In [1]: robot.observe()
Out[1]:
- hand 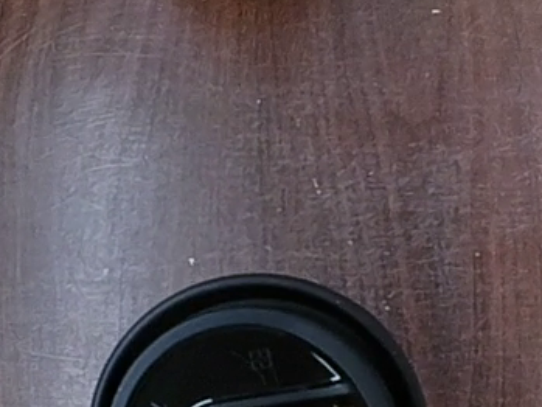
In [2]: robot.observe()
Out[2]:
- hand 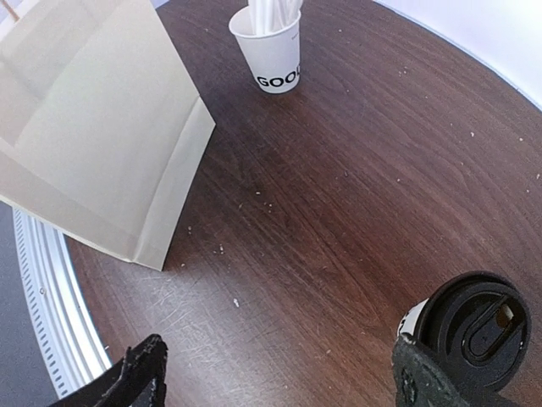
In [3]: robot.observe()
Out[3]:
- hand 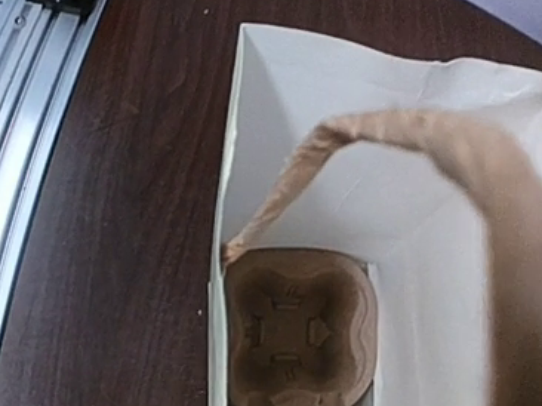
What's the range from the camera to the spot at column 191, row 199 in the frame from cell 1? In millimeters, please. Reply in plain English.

Approximately 257 mm.

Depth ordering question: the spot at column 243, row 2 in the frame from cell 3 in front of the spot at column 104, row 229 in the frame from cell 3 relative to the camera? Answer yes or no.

no

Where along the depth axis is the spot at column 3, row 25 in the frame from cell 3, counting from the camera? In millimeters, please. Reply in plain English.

Its depth is about 421 mm.

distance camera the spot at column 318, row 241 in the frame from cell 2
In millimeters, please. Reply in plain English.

296 mm.

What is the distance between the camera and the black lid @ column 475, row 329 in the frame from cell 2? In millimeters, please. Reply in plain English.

Roughly 130 mm from the viewpoint.

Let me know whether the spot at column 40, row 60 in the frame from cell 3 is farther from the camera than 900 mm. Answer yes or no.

no

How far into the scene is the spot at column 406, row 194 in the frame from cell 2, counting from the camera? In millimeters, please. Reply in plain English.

Around 299 mm.

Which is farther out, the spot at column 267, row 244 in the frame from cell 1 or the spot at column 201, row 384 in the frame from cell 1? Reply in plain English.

The spot at column 267, row 244 in the frame from cell 1 is further away.

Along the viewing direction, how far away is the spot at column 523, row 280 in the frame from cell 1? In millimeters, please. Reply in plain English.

Approximately 236 mm.

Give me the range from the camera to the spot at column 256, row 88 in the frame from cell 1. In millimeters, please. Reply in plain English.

The camera is 273 mm from the spot at column 256, row 88 in the frame from cell 1.

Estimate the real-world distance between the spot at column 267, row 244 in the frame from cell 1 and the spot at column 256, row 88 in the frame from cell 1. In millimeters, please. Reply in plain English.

That's roughly 84 mm.

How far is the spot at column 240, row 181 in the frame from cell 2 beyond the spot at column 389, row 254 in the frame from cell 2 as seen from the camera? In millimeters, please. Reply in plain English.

I'd say 64 mm.

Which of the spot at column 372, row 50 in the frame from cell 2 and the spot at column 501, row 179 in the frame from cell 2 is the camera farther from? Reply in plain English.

The spot at column 372, row 50 in the frame from cell 2 is further.

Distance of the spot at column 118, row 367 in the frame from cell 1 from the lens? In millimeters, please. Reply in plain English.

Maybe 126 mm.

